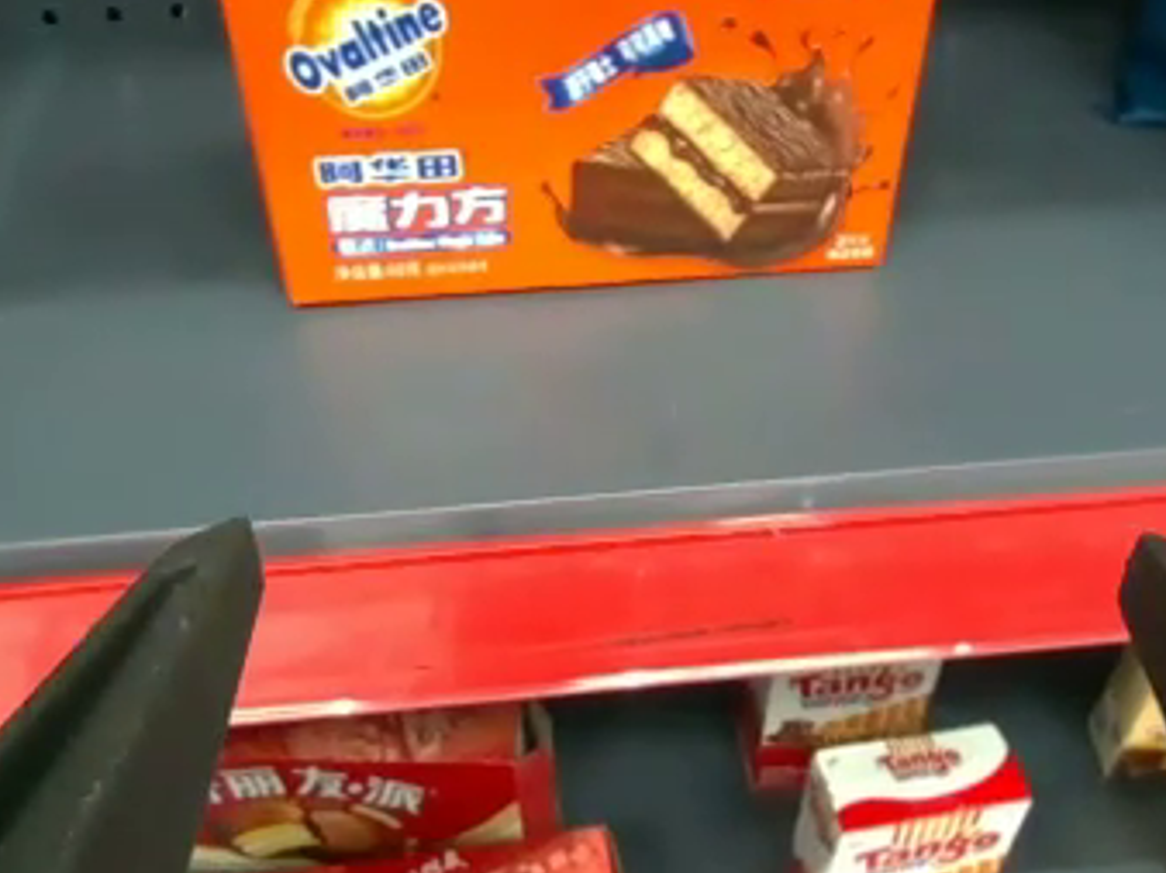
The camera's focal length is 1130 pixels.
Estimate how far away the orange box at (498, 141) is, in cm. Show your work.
Actual size: about 17.4 cm
Endpoints: (253, 141), (905, 141)
Size in pixels = 905 - 253 = 652 px
Distance from the camera = focal length * actual size / size in pixels = 1130 * 17.4 / 652 = 30.2 cm
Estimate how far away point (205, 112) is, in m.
0.41
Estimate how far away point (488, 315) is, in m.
0.33
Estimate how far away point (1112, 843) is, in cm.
66.4
